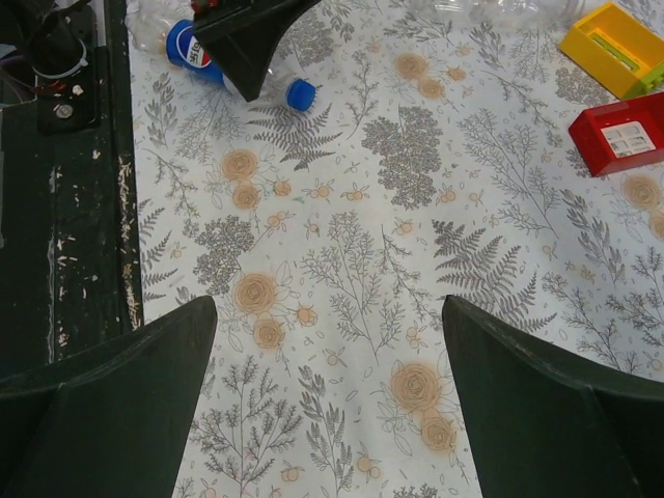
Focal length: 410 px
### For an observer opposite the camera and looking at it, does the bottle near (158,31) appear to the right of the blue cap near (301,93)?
Yes.

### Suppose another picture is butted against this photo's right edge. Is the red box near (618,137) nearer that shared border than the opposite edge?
Yes.

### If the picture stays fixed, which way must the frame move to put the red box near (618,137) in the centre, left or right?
Right.

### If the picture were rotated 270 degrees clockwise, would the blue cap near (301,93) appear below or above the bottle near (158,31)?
Above.

